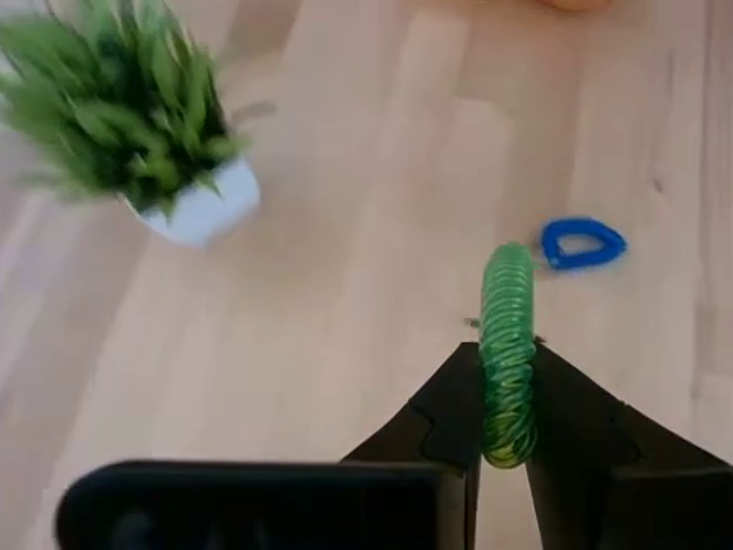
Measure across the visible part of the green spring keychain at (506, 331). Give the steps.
Real span ≈ 4.5 cm
Edge pixels: (505, 245), (508, 468)
Span in pixels = √((508 − 505)² + (468 − 245)²) = 223 px
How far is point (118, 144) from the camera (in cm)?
22.6
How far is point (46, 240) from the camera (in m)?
0.331
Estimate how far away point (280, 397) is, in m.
0.305
